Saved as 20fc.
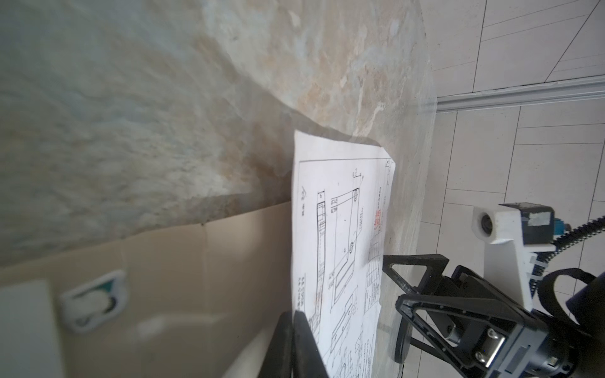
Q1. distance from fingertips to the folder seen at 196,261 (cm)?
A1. 5.0 centimetres

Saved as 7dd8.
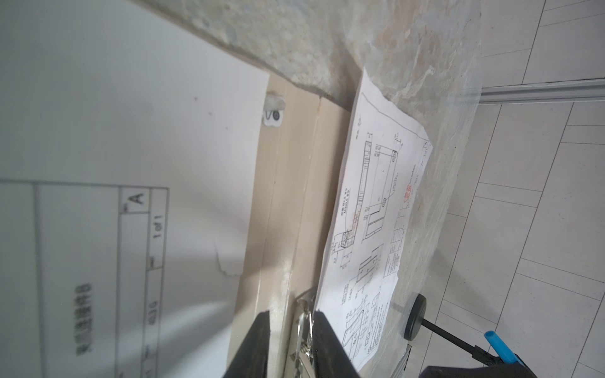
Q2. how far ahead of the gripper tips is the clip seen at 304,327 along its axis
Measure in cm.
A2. 2.4 centimetres

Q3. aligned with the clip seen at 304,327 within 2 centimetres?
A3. no

